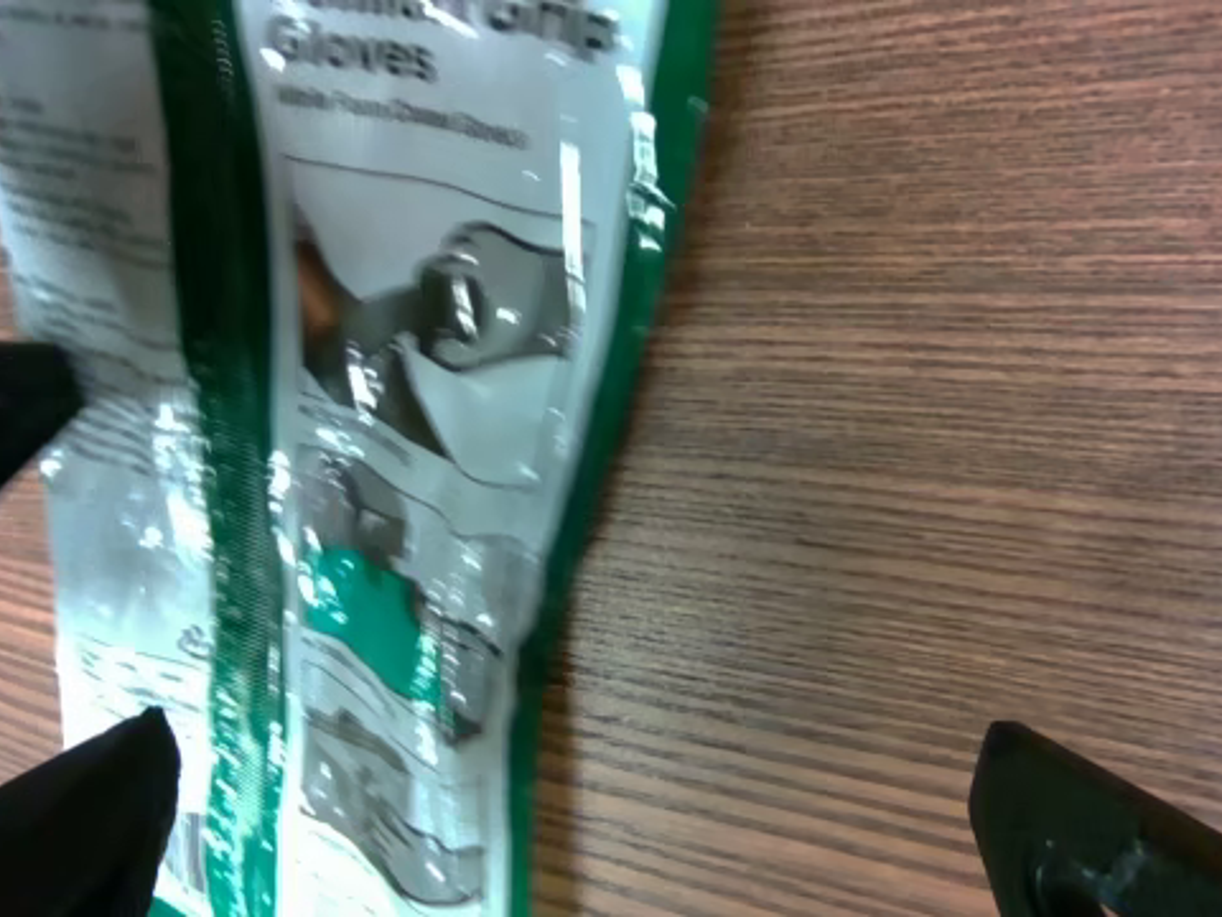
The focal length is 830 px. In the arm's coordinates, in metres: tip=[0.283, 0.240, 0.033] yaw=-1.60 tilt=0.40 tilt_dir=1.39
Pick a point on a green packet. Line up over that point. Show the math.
Green packet: pixel (337, 194)
Where the gripper would land: (682, 584)
Offset right in the picture ~ -0.054 m
Offset up in the picture ~ 0.058 m
Picture right, in the arm's axes = (cos(yaw), sin(yaw)) = (cos(-1.60), sin(-1.60)) = (-0.029, -1.000)
Picture up, in the arm's axes = (-sin(yaw), cos(yaw)) = (1.000, -0.029)
Move = offset right * picture right + offset up * picture up = -0.054 * (-0.029, -1.000) + 0.058 * (1.000, -0.029) = (0.060, 0.052) m
New position = tip + move = (0.283, 0.240) + (0.060, 0.052) = (0.343, 0.292) m
Distance to move = sqrt(0.060**2 + 0.052**2) = 0.079 m
Lined up before the move (within 0.02 m)? 0.079 >= 0.02, so no
